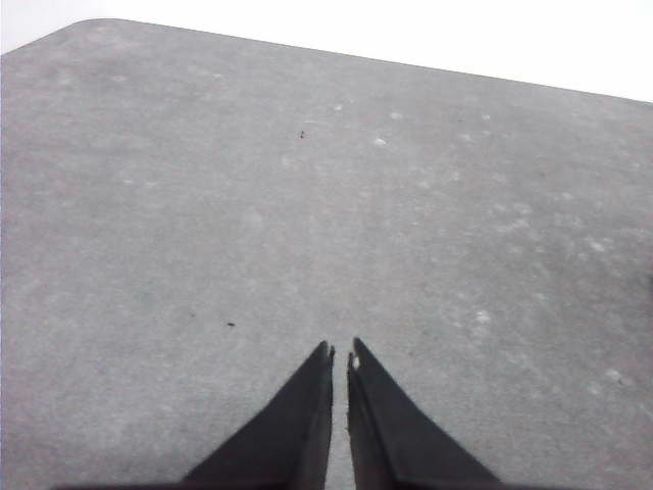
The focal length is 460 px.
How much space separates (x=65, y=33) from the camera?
0.60 metres

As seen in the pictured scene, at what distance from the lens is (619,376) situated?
0.27 metres

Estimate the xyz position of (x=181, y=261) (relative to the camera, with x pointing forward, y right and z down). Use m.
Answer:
(0.292, -0.100, 0.011)

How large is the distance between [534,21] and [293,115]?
39.0 centimetres

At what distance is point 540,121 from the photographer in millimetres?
573

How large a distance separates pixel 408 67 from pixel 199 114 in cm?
34.8

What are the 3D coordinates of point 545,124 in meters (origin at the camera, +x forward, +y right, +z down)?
(0.572, 0.252, -0.148)

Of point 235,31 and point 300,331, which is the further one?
point 235,31

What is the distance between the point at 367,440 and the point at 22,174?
0.36 metres

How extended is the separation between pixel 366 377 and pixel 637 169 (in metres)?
0.52

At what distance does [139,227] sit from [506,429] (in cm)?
25.4

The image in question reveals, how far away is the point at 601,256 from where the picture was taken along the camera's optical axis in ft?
1.18

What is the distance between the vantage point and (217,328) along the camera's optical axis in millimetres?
255

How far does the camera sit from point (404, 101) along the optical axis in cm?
57.0

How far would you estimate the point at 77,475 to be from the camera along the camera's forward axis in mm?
186

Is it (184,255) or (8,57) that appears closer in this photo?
(184,255)

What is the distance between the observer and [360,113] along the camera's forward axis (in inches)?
20.53

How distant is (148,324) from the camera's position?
0.25m

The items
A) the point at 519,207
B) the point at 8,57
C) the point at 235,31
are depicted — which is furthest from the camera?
the point at 235,31

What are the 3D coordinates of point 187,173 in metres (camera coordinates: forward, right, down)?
(0.373, -0.123, -0.057)

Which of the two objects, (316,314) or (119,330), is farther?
(316,314)

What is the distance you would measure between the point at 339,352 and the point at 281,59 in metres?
0.49

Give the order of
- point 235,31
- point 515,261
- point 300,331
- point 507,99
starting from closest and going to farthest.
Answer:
point 300,331, point 515,261, point 507,99, point 235,31
